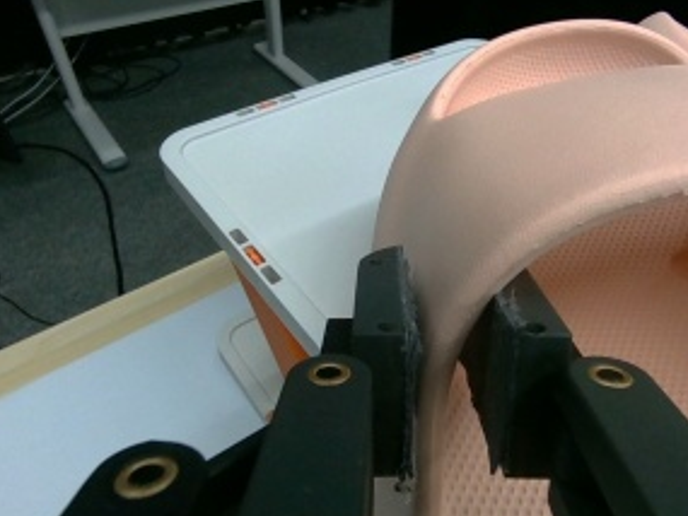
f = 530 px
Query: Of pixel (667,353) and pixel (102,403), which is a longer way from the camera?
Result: pixel (102,403)
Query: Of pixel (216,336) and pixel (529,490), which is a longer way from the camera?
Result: pixel (216,336)
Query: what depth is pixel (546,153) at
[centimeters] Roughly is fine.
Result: 9cm
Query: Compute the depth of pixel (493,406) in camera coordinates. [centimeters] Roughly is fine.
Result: 8cm
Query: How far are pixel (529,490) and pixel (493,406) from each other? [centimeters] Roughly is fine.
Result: 3cm
